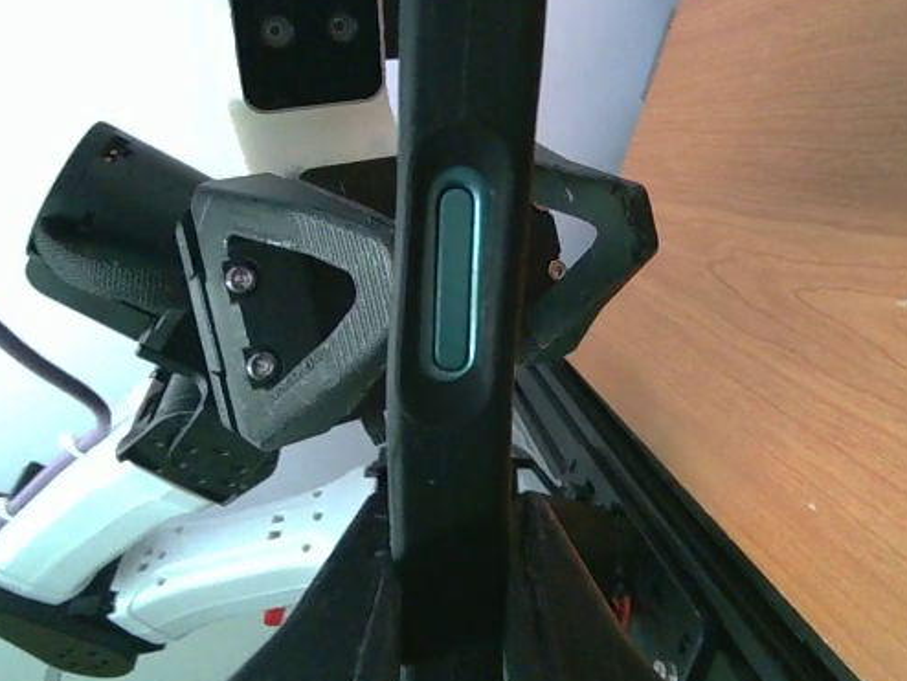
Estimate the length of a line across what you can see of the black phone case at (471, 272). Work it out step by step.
Physical span ≈ 1.2 cm
Edges: (397, 268), (521, 276)
Apparent span = √((521 − 397)² + (276 − 268)²) = 124 px
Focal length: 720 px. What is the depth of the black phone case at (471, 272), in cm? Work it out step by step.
Distance from the camera = focal length × physical span / apparent span = 720 × 1.2 / 124 = 7.0 cm
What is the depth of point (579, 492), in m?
0.496
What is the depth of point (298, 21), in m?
0.191
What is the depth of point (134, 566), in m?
0.442
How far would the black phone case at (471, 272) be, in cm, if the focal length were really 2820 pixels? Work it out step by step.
Distance from the camera = focal length × physical span / apparent span = 2820 × 1.2 / 124 = 27.3 cm
